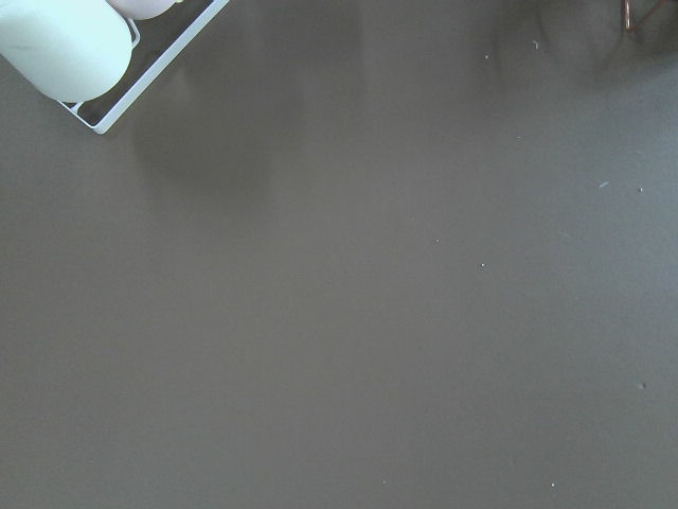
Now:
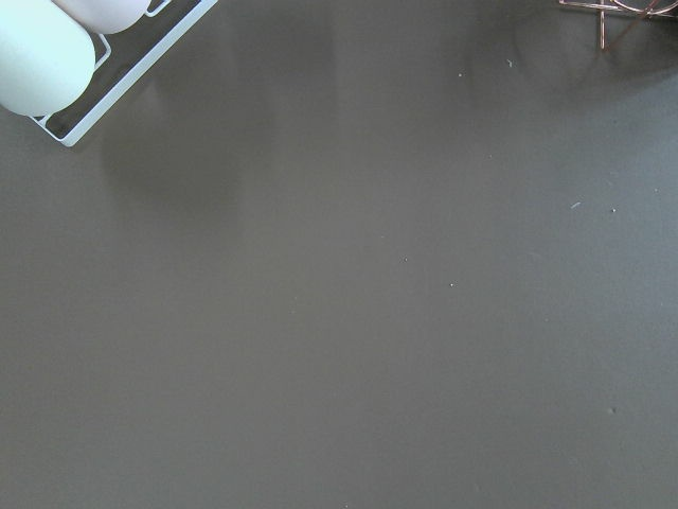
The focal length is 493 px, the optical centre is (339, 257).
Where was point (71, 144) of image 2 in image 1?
[103, 131]
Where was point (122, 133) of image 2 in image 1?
[153, 119]
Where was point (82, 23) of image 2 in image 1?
[116, 9]
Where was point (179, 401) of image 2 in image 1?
[217, 383]
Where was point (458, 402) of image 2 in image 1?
[490, 380]
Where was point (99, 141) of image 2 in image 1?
[130, 128]
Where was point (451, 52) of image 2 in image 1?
[478, 34]
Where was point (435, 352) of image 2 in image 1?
[467, 332]
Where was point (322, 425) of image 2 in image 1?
[357, 405]
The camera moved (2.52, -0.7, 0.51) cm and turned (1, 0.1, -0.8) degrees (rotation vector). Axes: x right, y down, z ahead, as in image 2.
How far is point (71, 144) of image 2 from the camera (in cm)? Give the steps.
Match in image 1: (103, 131)
Lens distortion: small
Without the rotation = (103, 131) rotated by (-1, -0.1, 0.8) degrees = (105, 137)
Parallax in x = 105 - 71 = 34 px
Pixels from centre = 105 - 339 = -234 px
Depth = (focal length * move right - pixels from centre * move ahead) / parallax = (493 * 2.52 - (-234) * 0.51) / 34 = (1242.36 - (-119.34)) / 34 = 1361.7 / 34 = 40.1 cm
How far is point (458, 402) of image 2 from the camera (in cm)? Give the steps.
Match in image 1: (490, 380)
Lens distortion: small
Without the rotation = (490, 380) rotated by (-1, -0.1, 0.8) degrees = (488, 391)
Parallax in x = 488 - 458 = 30 px
Pixels from centre = 488 - 339 = 149 px
Depth = (focal length * move right - pixels from centre * move ahead) / parallax = (493 * 2.52 - 149 * 0.51) / 30 = (1242.36 - 75.99) / 30 = 1166.37 / 30 = 38.9 cm
